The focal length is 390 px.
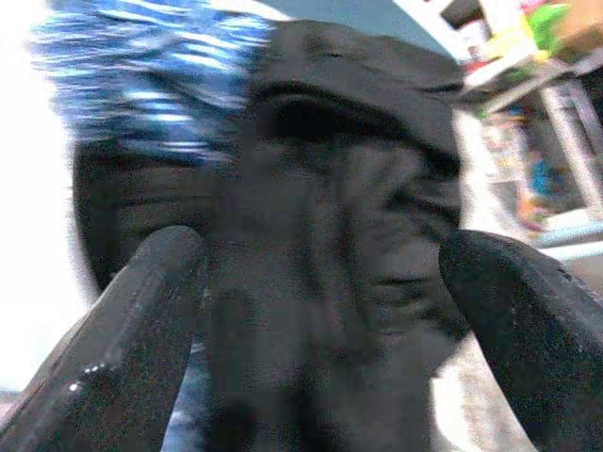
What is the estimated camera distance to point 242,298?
18.6cm

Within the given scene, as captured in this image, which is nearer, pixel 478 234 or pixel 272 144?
pixel 478 234

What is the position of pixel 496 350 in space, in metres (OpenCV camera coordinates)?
(0.041, 0.027, 0.082)

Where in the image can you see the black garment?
[339, 226]

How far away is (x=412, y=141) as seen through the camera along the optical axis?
200 mm

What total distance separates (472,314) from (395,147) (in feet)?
0.408

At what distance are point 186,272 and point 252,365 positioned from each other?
113mm

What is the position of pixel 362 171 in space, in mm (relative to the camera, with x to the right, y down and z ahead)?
(29, -28, 192)

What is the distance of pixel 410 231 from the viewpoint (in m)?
0.206

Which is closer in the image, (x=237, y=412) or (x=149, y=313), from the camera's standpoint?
(x=149, y=313)

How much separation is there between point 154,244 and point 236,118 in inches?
4.86

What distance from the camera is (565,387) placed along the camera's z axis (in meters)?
0.063

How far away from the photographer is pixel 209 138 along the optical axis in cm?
19.5

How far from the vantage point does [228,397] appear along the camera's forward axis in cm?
17.6

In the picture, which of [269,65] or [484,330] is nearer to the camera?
[484,330]

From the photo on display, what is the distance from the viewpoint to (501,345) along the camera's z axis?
8.0cm

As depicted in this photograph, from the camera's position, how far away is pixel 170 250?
80 mm
